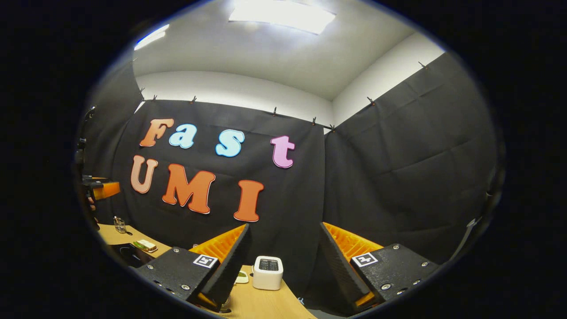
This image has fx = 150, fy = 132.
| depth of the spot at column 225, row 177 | 925 millimeters. |
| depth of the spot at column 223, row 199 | 895 millimeters. |
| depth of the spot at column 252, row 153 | 1017 millimeters. |
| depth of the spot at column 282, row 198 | 1006 millimeters. |
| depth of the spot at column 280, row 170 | 1060 millimeters. |
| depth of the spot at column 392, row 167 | 649 millimeters. |
